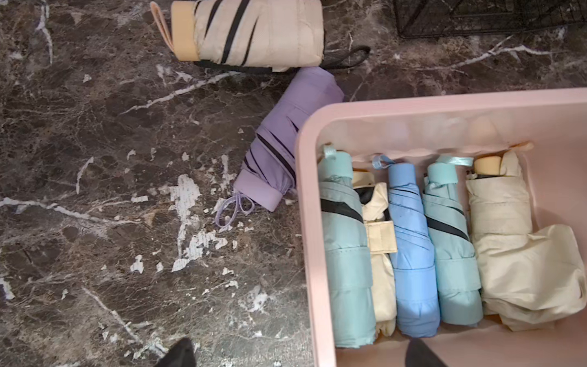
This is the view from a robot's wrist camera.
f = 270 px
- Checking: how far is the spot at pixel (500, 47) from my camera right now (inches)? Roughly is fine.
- Approximately 15 in.
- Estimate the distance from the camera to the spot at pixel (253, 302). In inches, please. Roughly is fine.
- Approximately 12 in.
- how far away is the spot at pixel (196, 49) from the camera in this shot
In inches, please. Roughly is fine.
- Approximately 11 in.
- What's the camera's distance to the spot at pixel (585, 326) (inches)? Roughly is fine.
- Approximately 10 in.
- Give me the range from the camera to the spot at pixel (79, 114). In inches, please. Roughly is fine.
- Approximately 13 in.
